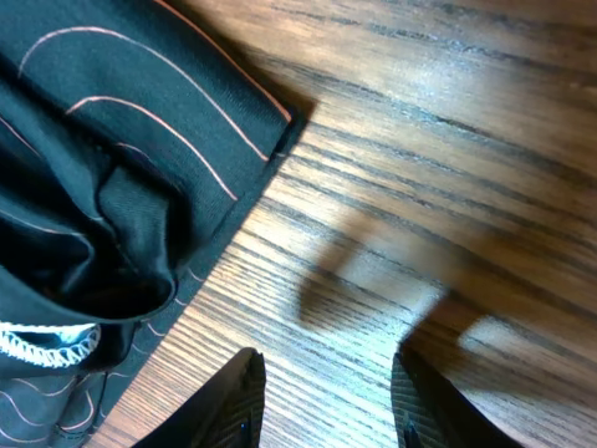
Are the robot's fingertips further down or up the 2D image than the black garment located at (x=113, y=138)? Down.
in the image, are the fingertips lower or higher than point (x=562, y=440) Higher.
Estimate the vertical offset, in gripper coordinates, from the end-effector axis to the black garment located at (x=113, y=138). Up 5.1 cm.
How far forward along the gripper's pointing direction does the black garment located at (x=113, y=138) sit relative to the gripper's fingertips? About 1.8 cm.
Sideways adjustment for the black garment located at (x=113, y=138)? Left 4.8 cm.
